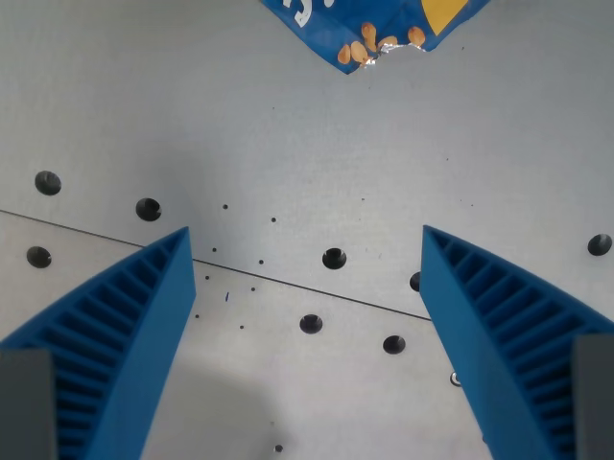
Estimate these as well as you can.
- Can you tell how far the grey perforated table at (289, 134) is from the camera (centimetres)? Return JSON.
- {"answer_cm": 39.5}
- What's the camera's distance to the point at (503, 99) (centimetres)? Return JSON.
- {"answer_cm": 38.5}
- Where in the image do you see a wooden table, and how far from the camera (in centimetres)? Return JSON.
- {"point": null, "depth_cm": null}
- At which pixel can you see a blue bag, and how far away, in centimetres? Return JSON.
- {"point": [374, 29], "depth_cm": 33.7}
